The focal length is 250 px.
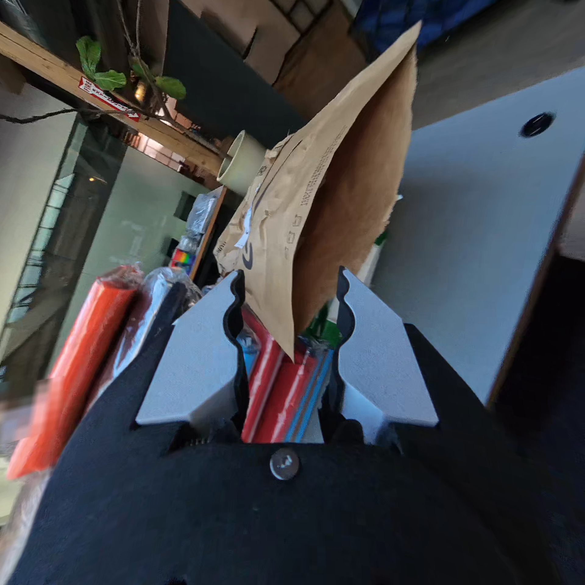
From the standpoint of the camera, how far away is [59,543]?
43 mm

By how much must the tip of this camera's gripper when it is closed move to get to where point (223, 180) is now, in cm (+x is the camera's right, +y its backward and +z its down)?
(-69.7, -233.8, -111.9)

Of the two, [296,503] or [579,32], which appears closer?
[296,503]

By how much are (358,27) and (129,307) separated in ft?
7.714

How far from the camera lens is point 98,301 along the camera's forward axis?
1.042 ft

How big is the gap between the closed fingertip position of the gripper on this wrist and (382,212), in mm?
213

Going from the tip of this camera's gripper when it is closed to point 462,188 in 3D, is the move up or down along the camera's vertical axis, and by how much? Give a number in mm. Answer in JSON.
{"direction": "up", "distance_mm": 165}

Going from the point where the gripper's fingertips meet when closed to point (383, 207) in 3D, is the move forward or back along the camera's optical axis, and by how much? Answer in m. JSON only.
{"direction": "forward", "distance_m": 0.156}

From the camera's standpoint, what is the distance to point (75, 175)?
3.246 meters

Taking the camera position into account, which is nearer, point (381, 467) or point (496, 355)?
point (381, 467)

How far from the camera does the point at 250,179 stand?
2463 millimetres

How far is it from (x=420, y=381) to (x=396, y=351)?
0.039 feet

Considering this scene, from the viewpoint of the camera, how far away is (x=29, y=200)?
3.049 metres

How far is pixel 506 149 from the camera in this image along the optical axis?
1.264 feet

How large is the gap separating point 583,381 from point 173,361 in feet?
1.440

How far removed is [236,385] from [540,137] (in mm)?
533

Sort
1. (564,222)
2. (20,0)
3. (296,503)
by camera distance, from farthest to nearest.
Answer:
(20,0), (564,222), (296,503)

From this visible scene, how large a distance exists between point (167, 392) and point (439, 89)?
2.356 meters

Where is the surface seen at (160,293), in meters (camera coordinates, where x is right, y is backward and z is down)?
(-0.181, -0.337, 0.001)

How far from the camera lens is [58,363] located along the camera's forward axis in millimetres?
320

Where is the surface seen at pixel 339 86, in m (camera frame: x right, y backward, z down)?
(0.548, -2.876, -2.419)

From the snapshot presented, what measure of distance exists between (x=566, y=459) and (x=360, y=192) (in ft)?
1.282

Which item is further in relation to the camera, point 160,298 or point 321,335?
point 321,335

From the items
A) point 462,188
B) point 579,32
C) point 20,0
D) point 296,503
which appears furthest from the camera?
point 20,0

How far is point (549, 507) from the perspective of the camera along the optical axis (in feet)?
0.841

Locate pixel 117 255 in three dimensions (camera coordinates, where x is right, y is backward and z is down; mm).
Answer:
(-2629, -3680, -560)

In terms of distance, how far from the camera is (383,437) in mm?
64
